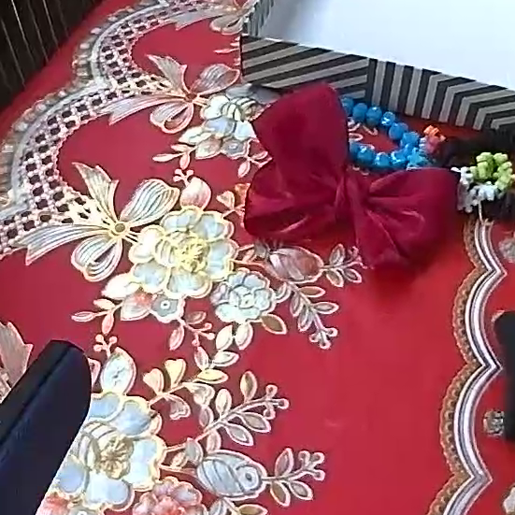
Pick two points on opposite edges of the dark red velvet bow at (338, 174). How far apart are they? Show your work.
Physical span ≈ 9.6 cm
Endpoints: (268, 156), (458, 207)
Span in pixels = √((458 - 268)² + (207 - 156)²) = 197 px
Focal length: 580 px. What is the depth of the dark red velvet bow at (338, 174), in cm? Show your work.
Depth = focal length · physical span / span in pixels = 580 · 9.6 / 197 = 28.3 cm
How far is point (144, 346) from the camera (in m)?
0.242
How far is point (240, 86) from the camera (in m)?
0.354
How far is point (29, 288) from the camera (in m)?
0.257
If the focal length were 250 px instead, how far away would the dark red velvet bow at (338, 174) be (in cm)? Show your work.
Depth = focal length · physical span / span in pixels = 250 · 9.6 / 197 = 12.2 cm
